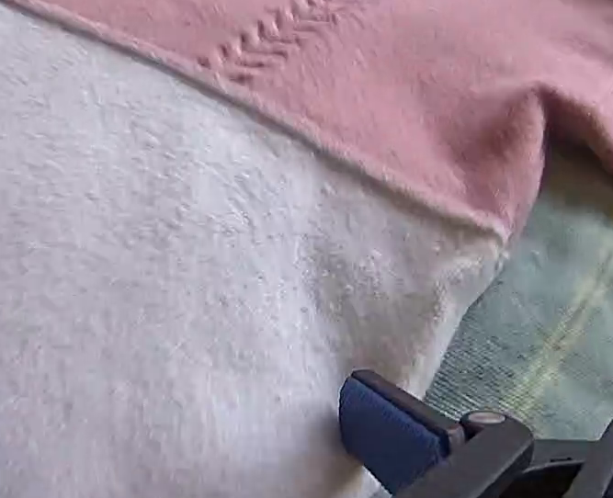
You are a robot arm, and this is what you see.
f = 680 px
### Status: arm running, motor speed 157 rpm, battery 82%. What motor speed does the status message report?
157 rpm

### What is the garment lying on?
It is lying on a greenish cloth with a pale yellow stripe.

### What's the camera's distance to the spot at [391, 103]? I need it in centimeters. Number only.
22.8

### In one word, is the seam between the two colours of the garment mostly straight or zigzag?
Straight

### Along the viewing direction, how far away is the sweater at [110, 231]? I need it in centimeters. Number only.
17.6

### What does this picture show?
A pink and off-white knitted garment lies on a greenish cloth, with a dark gripper that has a blue pad at the lower right.

